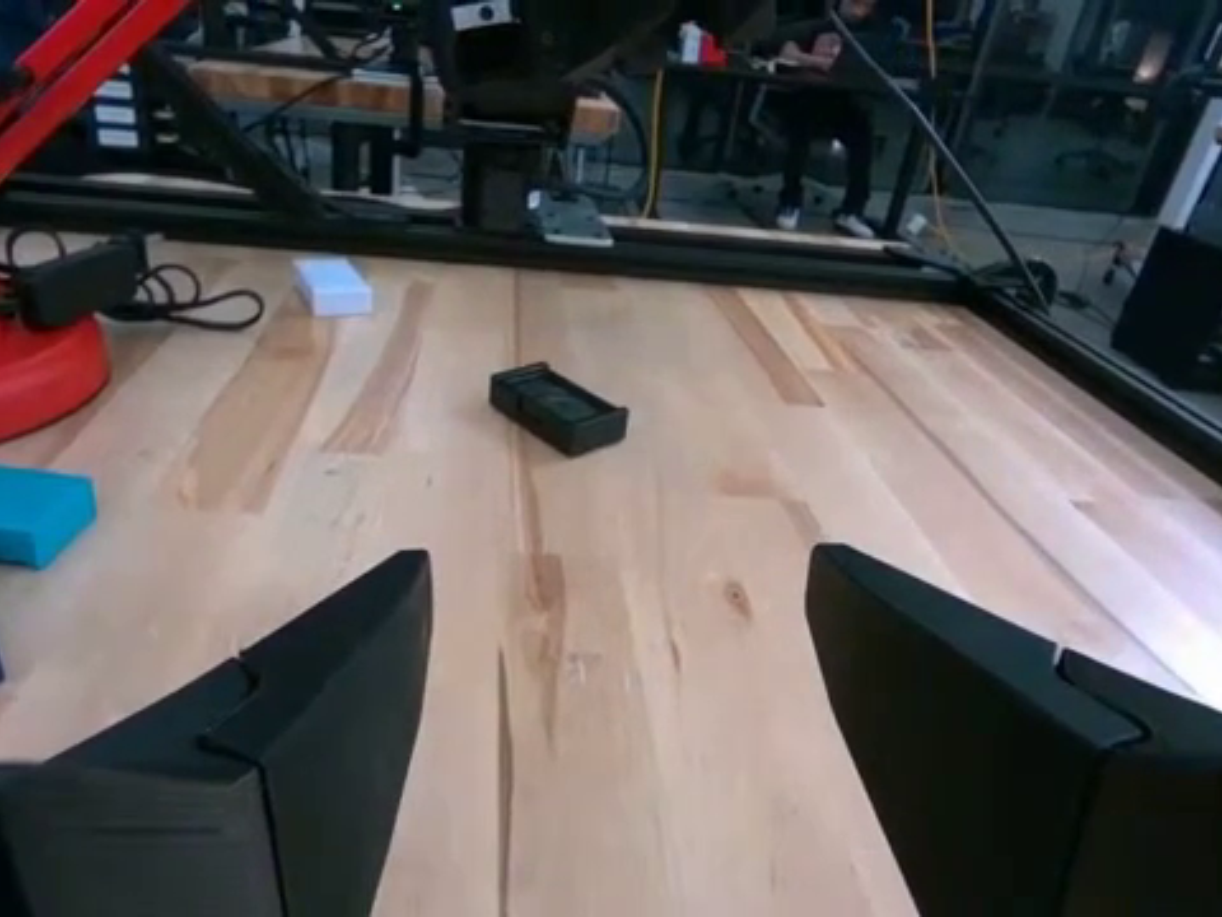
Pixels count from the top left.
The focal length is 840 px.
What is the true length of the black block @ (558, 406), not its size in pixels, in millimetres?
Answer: 67 millimetres
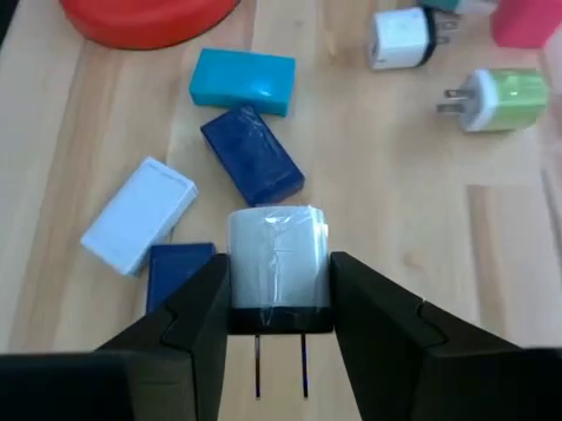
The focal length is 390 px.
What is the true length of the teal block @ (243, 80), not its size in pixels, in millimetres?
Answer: 64 millimetres
